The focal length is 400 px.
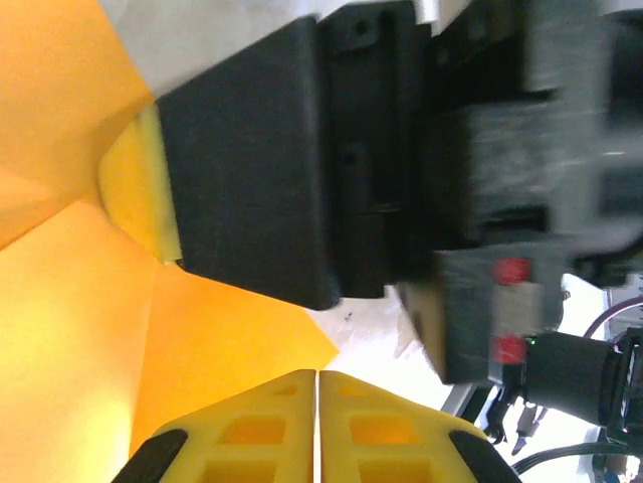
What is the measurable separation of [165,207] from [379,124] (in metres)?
0.049

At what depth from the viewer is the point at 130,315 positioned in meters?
0.118

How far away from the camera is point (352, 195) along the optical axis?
0.282 feet

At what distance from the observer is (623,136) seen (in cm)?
7.4

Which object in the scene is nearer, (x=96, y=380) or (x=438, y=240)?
(x=438, y=240)

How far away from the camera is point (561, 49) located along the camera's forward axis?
5.3cm

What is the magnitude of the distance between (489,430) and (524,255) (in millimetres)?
288

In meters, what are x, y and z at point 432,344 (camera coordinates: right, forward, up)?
(0.021, 0.071, -0.018)

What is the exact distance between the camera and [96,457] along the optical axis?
0.115 metres

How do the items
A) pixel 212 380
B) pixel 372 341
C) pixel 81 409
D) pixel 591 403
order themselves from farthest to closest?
pixel 591 403 > pixel 372 341 > pixel 212 380 > pixel 81 409

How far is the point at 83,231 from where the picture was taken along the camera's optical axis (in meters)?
0.108

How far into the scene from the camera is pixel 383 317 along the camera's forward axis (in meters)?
0.205

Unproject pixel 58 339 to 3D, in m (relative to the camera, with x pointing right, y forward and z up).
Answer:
(-0.069, 0.106, -0.026)

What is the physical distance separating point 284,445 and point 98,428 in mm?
83

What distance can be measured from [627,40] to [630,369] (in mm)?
266

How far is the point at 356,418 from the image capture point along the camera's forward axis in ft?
0.230

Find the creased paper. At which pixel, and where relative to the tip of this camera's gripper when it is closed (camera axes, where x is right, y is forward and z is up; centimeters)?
(70, 332), offset (-6.8, 1.4, 1.0)

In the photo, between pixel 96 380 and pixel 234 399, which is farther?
pixel 96 380
